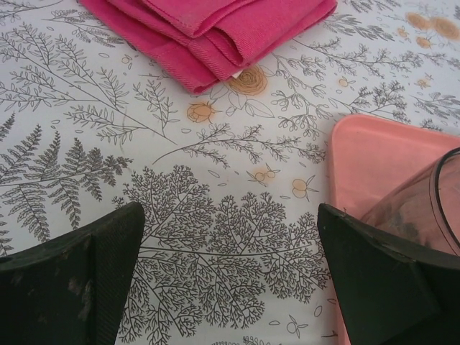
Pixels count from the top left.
(1) Is the arm lined up on the cloth at x=237, y=39, give or take 2 inches? Reply YES or NO.
Solution: YES
(2) Is the pink tray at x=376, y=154 left or right of the gripper, and by how much? A rough figure will do. Tell me briefly.
Solution: About 5 inches right, I think.
(3) Tell me how much farther the gripper must advance to line up with the pink tray. A rough figure will do. Tell me briefly.
Solution: About 3 inches, forward only.
(4) How far does the hand need to go straight ahead to be even with the cloth at x=237, y=39? A rough figure will do. Tell me briefly.
Solution: 5 inches in the pointing direction.
